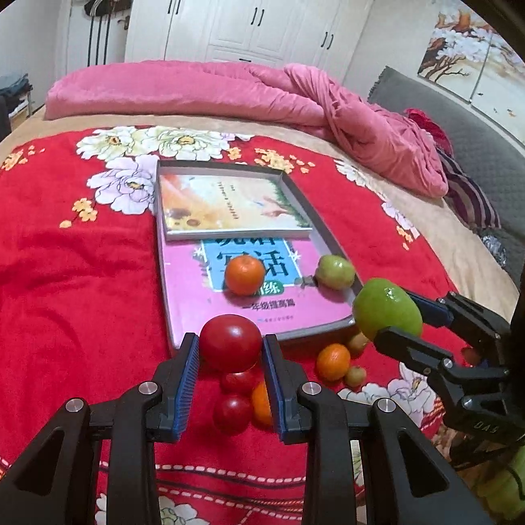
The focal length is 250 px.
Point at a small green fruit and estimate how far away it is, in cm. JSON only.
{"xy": [334, 271], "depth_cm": 27.2}
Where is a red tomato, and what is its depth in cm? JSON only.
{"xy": [231, 342], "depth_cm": 11.0}
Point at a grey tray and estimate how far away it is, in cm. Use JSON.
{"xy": [322, 229], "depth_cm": 33.8}
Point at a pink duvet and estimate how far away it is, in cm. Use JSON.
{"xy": [238, 93], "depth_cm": 61.1}
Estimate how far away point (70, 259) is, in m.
0.236
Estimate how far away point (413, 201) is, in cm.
61.3
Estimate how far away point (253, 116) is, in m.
0.650
